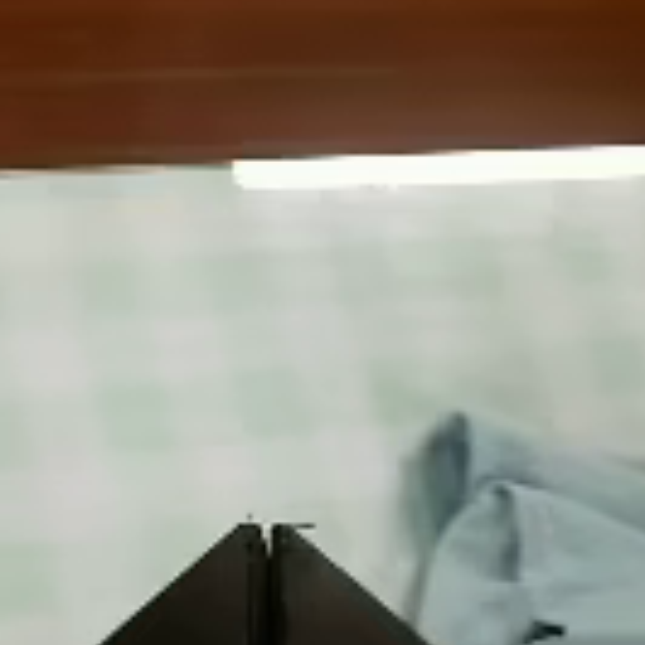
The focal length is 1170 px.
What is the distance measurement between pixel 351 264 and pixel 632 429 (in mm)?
192

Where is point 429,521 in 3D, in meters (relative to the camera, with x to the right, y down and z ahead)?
(0.058, 0.108, 0.631)

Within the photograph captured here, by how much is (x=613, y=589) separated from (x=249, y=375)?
0.226 m

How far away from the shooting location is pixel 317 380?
2.123 feet

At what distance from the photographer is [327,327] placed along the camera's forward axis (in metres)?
0.664

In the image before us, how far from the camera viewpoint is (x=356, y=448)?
0.639 metres

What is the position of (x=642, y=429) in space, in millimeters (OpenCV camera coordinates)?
(189, 63, 693)

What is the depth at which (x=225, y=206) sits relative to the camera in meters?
0.676

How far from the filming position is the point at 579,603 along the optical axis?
0.616 m

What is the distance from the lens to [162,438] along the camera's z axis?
1.988 ft

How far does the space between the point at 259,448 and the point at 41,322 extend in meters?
0.133

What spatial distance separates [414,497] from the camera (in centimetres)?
63.5

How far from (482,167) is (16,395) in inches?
12.87

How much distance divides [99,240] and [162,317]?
5.6cm

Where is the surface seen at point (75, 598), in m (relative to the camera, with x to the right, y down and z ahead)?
(-0.120, 0.135, 0.558)

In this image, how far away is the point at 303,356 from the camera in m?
0.651

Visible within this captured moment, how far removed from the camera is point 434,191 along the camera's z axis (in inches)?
28.50

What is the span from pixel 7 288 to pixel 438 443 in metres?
0.250
